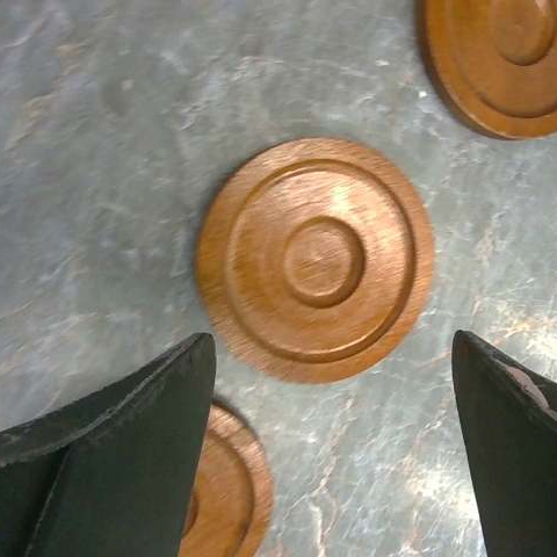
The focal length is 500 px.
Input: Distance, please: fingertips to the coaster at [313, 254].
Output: I estimate 8.1 cm.
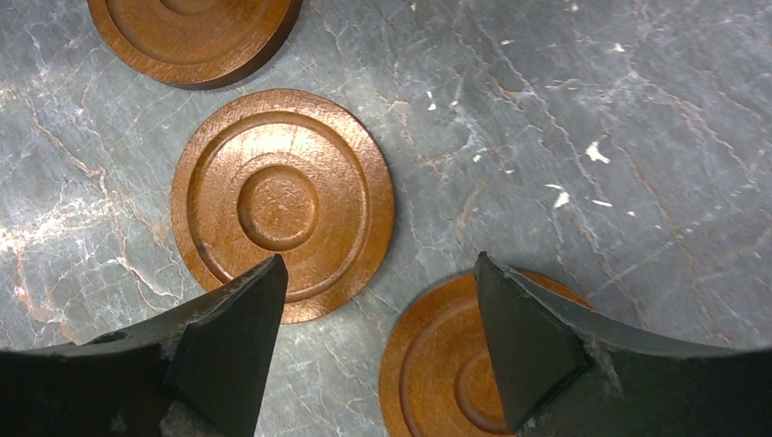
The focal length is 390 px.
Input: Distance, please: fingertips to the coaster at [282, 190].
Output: I estimate 6.8 cm.
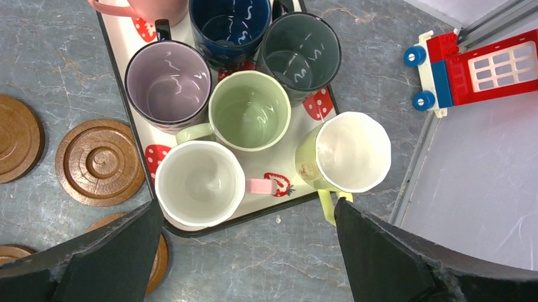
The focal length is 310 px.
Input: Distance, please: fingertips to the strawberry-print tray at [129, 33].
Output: I estimate 35.5 cm.
